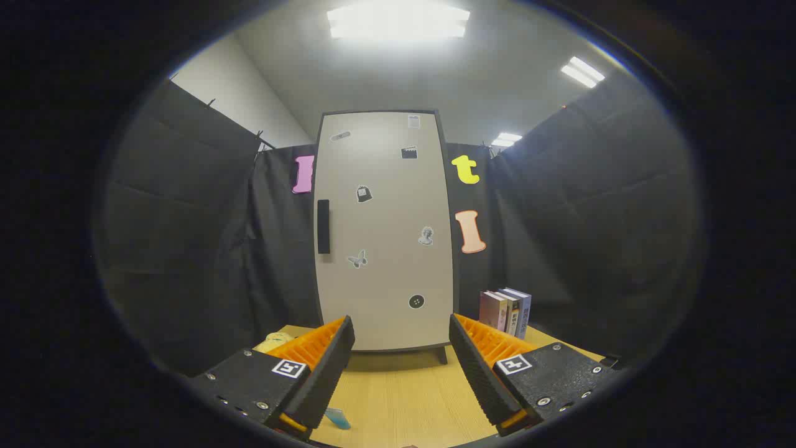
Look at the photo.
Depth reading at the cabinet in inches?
The cabinet sits about 19.4in away.
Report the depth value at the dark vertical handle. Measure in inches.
Estimated at 18.5in.
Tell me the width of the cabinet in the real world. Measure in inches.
Roughly 13.3in.
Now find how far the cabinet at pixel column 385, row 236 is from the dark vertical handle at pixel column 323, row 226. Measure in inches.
approx 6.2in
